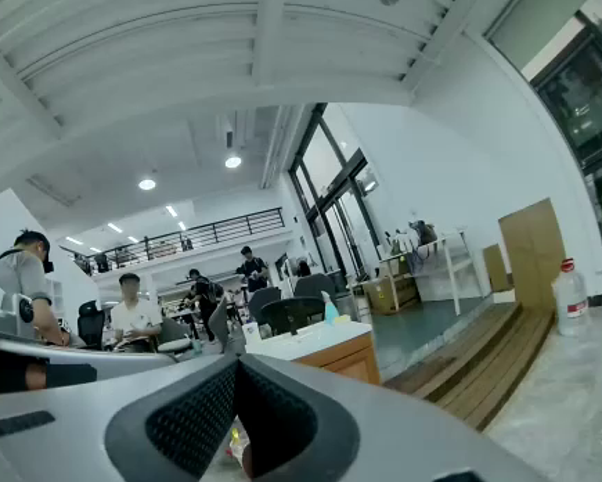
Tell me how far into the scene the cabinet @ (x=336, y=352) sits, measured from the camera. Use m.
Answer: 0.91 metres.
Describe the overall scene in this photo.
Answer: This is a bright, high-ceilinged indoor workspace with white walls, seen through a wide-angle lens with a gripper in the foreground. Several people are sitting or standing on the left and in the middle, among desks and dark office chairs. A railed upper level runs across the back, and tall dark-framed windows or doors are near the center.
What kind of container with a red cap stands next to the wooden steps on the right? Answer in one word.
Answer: Bottle
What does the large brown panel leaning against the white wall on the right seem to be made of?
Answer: It seems to be made of cardboard.
